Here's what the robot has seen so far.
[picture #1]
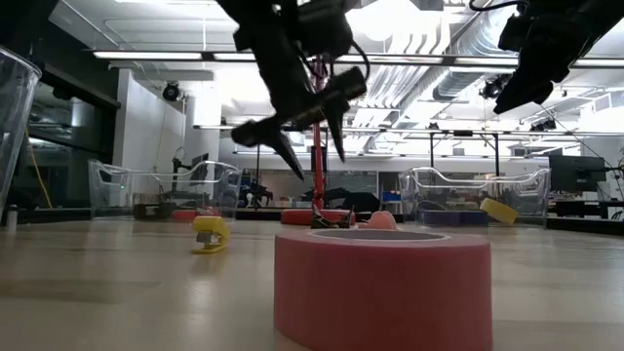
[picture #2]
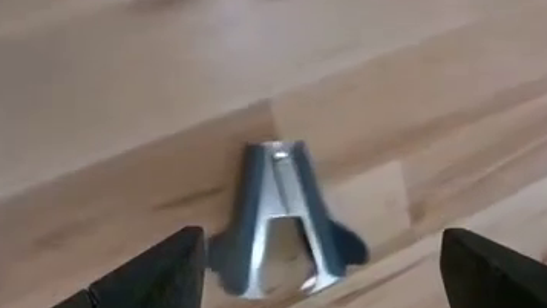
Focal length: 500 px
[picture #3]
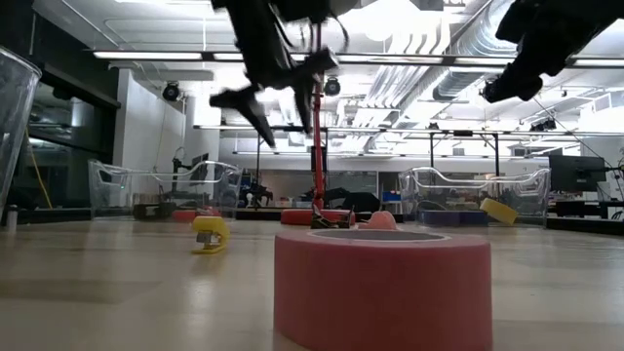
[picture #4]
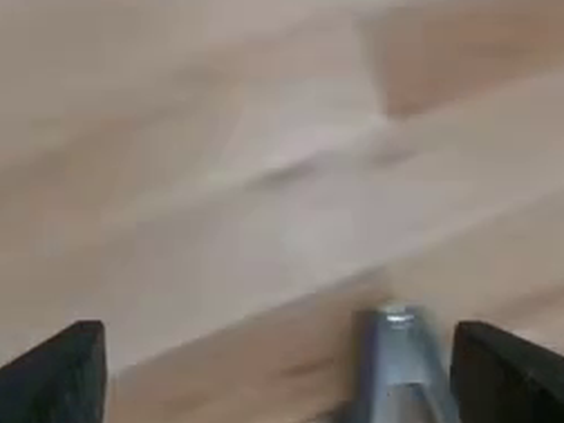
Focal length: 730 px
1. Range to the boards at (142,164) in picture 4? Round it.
The image puts the boards at (142,164) in picture 4 at a depth of 9in.
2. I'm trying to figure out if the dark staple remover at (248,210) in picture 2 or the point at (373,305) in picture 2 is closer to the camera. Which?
Weighing the dark staple remover at (248,210) in picture 2 against the point at (373,305) in picture 2 for camera distance, the nearer is the dark staple remover at (248,210) in picture 2.
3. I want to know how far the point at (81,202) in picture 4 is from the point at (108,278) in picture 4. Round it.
The vector from the point at (81,202) in picture 4 to the point at (108,278) in picture 4 has a length of 1in.
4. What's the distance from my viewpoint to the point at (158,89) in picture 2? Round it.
The estimated depth of the point at (158,89) in picture 2 from the camera is 6in.
